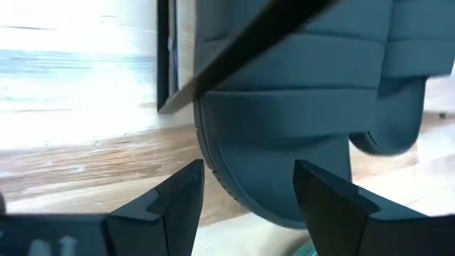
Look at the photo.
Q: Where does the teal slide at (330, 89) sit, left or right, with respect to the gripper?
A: right
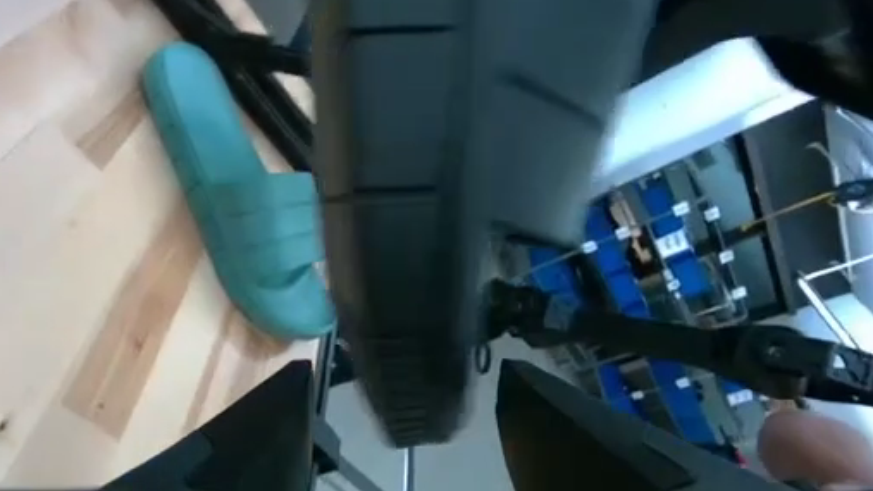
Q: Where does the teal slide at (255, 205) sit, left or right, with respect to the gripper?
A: left
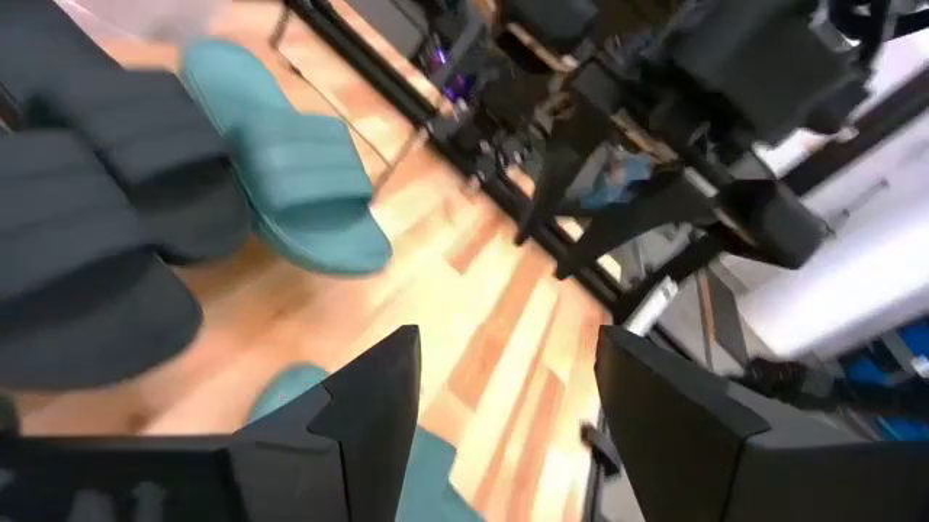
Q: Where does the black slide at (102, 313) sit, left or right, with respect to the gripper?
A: left
